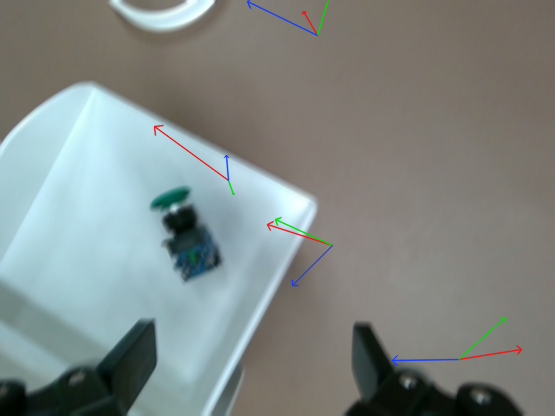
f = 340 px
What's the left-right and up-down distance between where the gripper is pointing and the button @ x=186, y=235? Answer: Left by 2.8 inches, up by 0.8 inches
